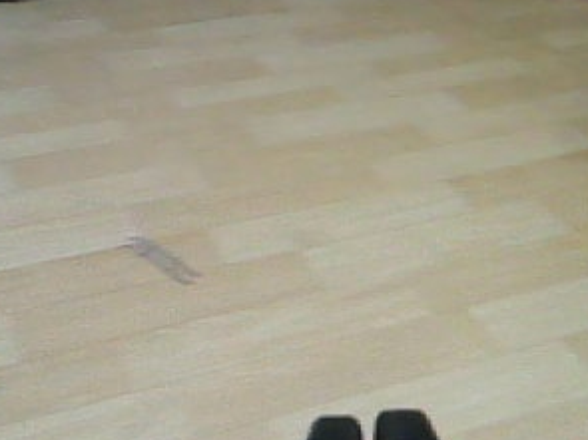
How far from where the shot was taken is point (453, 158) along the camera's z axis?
78.76 inches

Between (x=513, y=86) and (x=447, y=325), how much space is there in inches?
35.94

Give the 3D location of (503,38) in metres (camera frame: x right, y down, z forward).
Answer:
(0.538, -0.466, 2.514)

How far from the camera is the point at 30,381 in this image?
1454mm

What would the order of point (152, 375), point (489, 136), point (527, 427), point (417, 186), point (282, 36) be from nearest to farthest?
point (527, 427) < point (152, 375) < point (417, 186) < point (489, 136) < point (282, 36)

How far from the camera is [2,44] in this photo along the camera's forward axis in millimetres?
2462

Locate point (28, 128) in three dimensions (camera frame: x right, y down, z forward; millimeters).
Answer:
(-547, -190, 2108)

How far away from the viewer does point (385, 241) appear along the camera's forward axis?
68.85 inches

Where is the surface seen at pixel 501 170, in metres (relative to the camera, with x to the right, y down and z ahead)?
(0.417, -0.100, 1.962)

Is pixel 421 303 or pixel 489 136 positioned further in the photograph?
pixel 489 136

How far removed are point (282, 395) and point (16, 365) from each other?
394mm

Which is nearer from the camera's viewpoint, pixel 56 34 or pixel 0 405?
pixel 0 405

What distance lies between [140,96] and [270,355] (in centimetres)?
92.4

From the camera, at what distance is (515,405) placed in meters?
1.406

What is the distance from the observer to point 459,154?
2.017m

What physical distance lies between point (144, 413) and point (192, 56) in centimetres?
121.1

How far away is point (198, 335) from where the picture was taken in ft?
5.041

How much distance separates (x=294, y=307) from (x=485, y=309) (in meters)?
0.311

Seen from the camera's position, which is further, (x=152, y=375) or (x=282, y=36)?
(x=282, y=36)

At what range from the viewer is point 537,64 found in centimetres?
238.3

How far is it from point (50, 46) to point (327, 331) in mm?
1258

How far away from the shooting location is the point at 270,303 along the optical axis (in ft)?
5.263

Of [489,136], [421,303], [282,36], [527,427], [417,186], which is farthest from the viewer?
[282,36]
